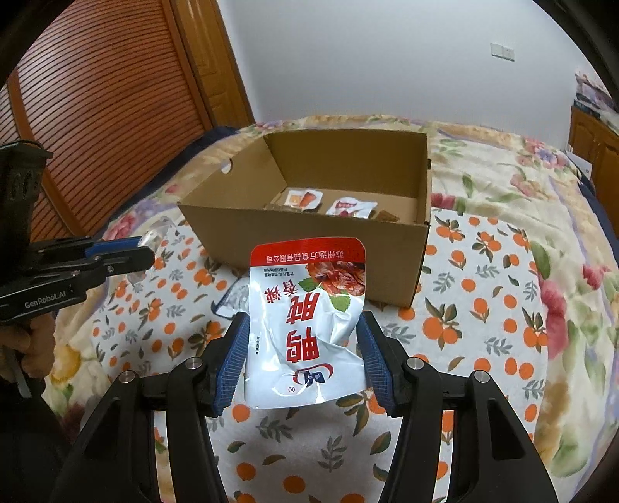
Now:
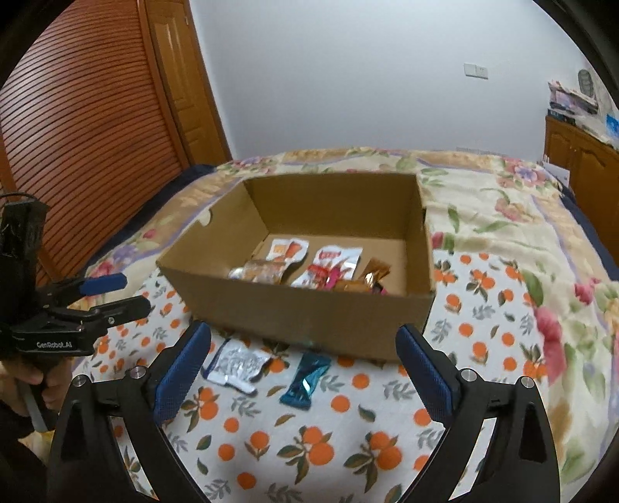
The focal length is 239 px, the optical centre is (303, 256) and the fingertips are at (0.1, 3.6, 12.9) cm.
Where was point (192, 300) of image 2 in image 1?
[209, 239]
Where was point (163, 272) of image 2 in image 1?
[184, 219]
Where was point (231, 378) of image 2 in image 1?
[238, 311]
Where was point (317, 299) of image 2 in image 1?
[320, 224]
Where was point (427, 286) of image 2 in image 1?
[423, 220]
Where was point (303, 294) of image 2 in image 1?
[308, 219]
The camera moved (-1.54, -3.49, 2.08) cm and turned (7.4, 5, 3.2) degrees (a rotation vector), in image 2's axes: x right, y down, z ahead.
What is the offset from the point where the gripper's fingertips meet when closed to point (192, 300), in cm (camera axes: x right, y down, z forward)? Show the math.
In image 1: (209, 239)
Lens distortion: too large to triangulate
Depth by eye ~ 28.8 cm
Right of the camera ~ -14.6 cm
Down from the camera ~ 5.9 cm
Offset = (right, down, depth) - fingertips = (-14.6, 5.9, 28.8) - (0.1, 3.6, 12.9) = (-14.7, 2.3, 15.9) cm
Is that point where the fingertips would close? no
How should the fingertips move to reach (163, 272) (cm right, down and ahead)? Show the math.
In image 1: (184, 219)
Lens distortion: too large to triangulate
Depth by eye ~ 26.7 cm
Right of the camera ~ -17.8 cm
Down from the camera ~ 2.1 cm
Offset = (right, down, depth) - fingertips = (-17.8, 2.1, 26.7) - (0.1, 3.6, 12.9) = (-17.9, -1.5, 13.8) cm
Is that point where the fingertips would close? no
